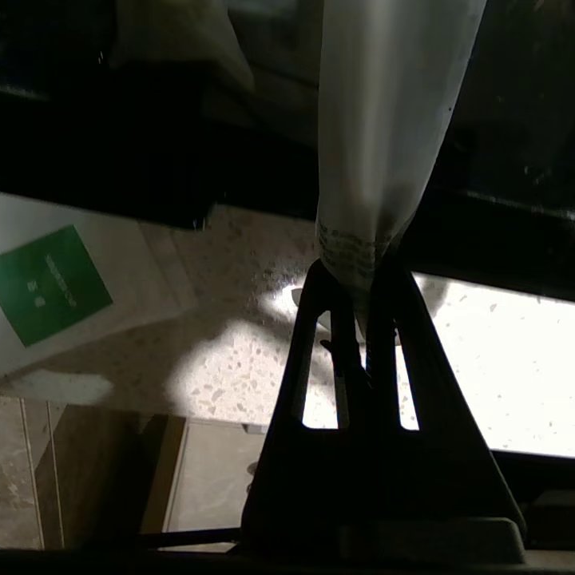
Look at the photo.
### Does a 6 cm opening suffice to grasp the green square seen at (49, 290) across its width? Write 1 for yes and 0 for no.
1

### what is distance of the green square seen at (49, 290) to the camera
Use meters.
The z-distance from the camera to the green square seen at (49, 290) is 0.150 m.

